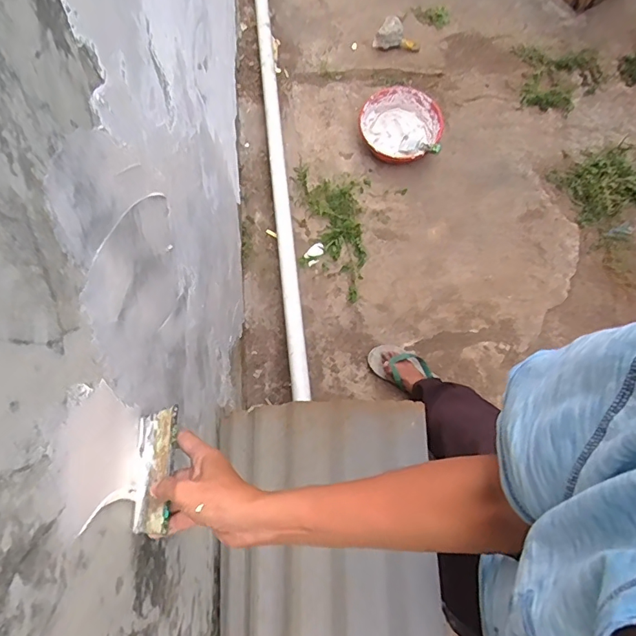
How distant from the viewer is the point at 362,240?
1.470m

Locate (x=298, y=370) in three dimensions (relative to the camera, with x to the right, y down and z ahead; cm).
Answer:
(-5.0, 13.9, 123.6)

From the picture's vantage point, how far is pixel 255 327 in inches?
55.18

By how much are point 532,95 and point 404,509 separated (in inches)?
67.22

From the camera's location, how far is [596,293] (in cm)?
144.5

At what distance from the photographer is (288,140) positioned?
1610 mm

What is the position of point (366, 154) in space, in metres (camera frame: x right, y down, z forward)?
(0.160, -0.542, 1.556)

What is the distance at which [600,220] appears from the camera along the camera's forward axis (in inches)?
59.77

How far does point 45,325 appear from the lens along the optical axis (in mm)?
359

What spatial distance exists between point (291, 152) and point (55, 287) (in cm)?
133.7

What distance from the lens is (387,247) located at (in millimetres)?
1468

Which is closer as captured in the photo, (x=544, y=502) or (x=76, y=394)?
(x=544, y=502)

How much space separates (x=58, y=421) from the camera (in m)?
0.368

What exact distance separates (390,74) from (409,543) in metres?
1.695

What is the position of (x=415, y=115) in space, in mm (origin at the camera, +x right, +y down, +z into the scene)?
(332, -686, 1585)

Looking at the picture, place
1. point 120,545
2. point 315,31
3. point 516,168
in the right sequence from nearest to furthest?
point 120,545
point 516,168
point 315,31

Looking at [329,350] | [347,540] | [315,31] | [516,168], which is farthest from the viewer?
[315,31]

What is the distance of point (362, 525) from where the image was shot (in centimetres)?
38.9

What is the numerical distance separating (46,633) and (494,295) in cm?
135.6

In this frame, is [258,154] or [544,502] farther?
[258,154]

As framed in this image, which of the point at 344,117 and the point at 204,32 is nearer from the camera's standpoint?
the point at 204,32

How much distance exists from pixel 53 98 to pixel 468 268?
1260 mm

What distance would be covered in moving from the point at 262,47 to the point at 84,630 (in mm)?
1689
